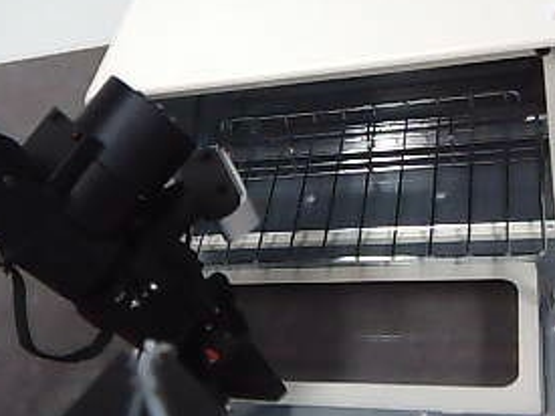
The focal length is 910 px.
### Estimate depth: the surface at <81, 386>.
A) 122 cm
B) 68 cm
B

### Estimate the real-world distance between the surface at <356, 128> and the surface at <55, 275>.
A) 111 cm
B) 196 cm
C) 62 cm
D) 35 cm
D

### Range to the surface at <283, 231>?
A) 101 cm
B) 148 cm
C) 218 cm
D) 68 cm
D

